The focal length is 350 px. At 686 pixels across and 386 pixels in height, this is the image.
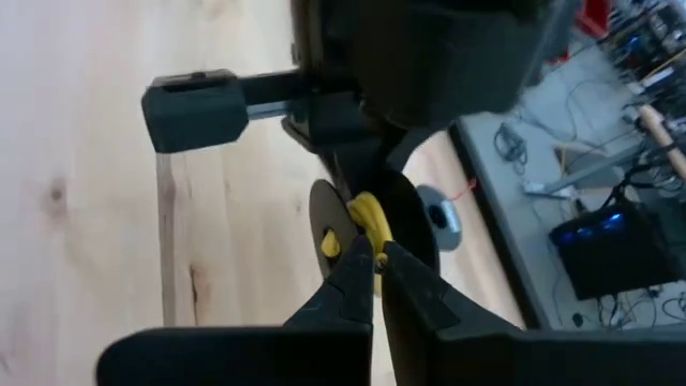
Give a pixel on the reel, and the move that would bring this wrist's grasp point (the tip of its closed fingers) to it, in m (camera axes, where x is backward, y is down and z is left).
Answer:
(323, 229), offset (-0.067, -0.001, 0.022)

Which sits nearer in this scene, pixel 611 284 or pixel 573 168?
pixel 611 284

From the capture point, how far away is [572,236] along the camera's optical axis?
2113mm

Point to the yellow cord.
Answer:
(364, 219)

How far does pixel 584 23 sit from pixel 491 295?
3.335 m

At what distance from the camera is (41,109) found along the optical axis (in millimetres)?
205

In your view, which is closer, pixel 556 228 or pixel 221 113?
pixel 221 113

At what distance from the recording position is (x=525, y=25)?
0.291 ft

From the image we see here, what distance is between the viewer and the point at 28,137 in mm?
195

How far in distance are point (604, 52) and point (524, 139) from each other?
3508 mm

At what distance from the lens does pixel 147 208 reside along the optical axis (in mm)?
214

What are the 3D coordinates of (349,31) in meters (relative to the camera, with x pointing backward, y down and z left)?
(-0.120, -0.056, -0.002)

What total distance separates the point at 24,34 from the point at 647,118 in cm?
236.8

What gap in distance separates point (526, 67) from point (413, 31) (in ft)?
0.116

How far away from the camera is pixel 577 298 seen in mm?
2019

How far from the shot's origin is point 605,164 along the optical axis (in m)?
2.267

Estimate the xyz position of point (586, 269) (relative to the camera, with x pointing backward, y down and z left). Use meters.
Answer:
(-2.026, 0.442, -1.426)

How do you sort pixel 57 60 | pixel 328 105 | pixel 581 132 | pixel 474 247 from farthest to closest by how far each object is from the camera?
pixel 581 132 > pixel 474 247 > pixel 57 60 > pixel 328 105

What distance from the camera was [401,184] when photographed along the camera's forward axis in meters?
0.167
